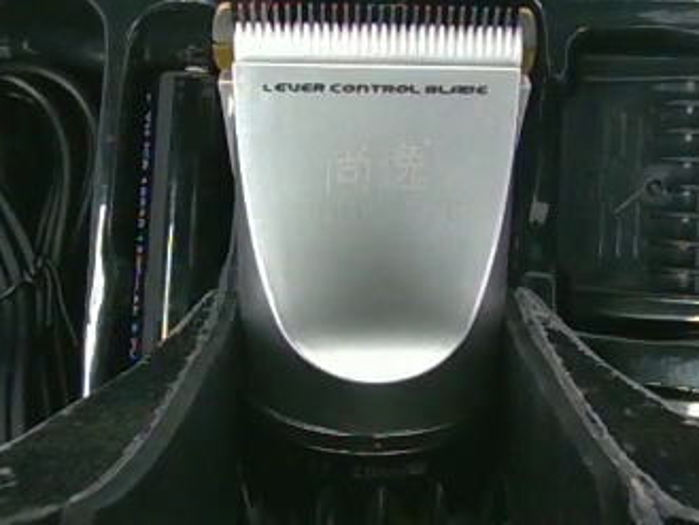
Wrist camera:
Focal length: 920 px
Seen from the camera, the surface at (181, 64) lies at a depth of 17.1 cm.
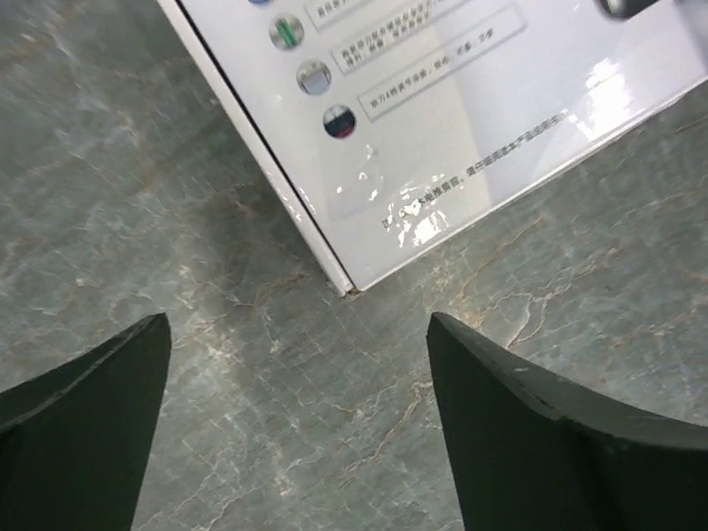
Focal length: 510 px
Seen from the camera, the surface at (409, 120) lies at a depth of 20.5 cm.
